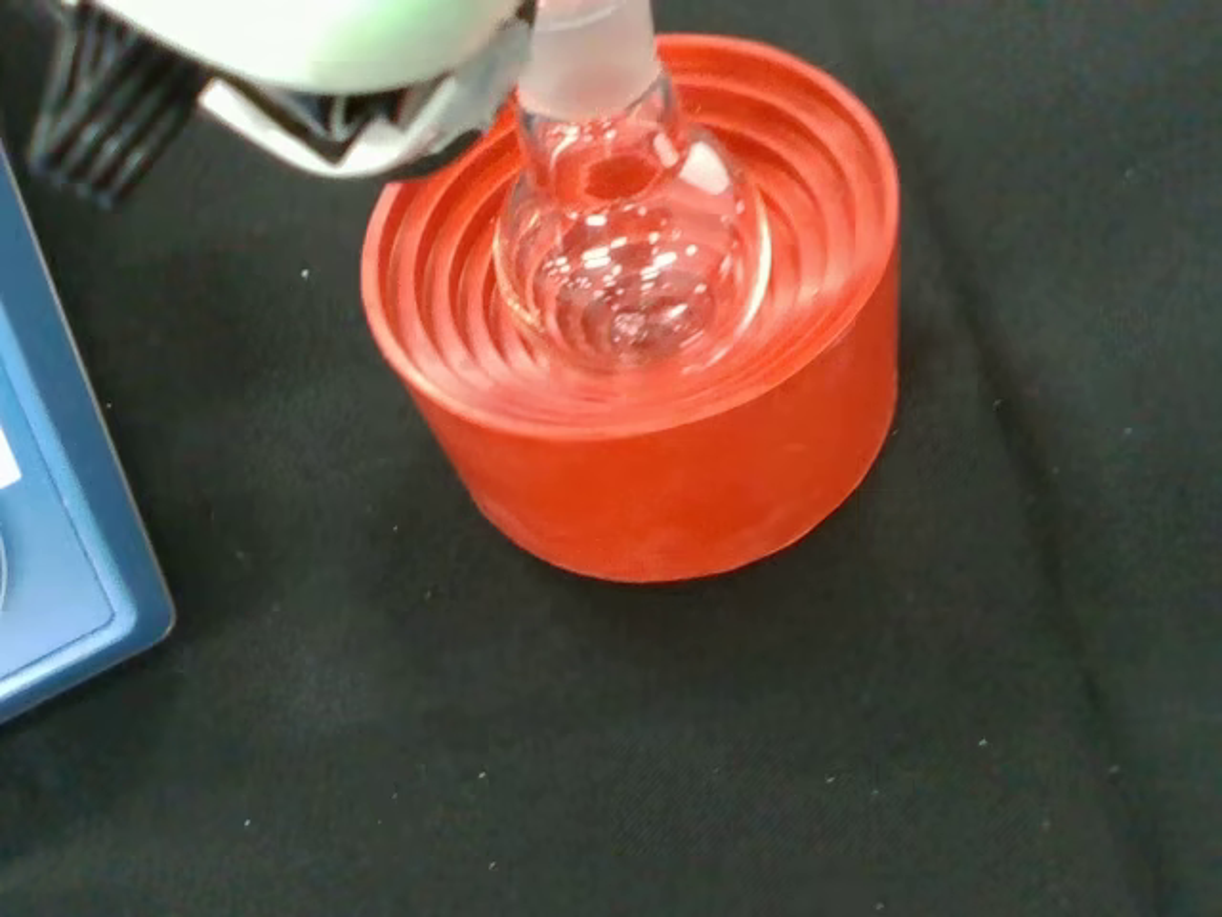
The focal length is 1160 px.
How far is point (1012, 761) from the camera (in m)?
0.193
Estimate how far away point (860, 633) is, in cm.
20.9
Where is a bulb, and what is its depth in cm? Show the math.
Location: (634, 253)
Edge pixels: (514, 186), (753, 186)
Size in the image = 753 - 514 = 239 px
Real size ≈ 4.1 cm
Depth = focal length * real size / size in the image = 1160 * 4.1 / 239 = 19.9 cm
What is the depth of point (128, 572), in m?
0.209
